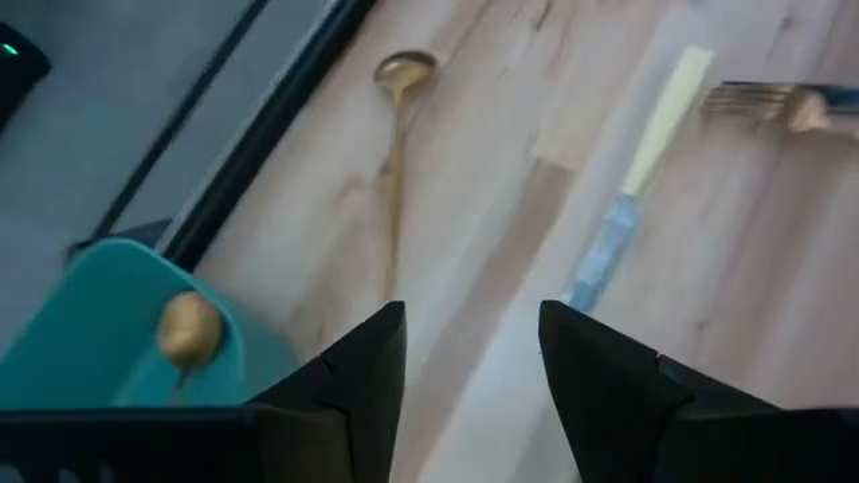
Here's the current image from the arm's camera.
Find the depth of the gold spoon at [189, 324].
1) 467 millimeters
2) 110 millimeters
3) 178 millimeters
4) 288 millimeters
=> 4
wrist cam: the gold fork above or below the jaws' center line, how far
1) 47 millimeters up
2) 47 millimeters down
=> 1
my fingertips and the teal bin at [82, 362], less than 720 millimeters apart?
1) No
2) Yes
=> 2
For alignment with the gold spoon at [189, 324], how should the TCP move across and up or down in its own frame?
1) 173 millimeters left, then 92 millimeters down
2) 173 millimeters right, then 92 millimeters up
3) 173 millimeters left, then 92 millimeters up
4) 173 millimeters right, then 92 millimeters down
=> 1
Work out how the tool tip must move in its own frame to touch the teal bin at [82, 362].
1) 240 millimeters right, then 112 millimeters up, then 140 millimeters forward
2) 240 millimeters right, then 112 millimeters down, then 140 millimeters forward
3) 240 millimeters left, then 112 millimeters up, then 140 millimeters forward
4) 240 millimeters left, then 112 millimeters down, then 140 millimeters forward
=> 4
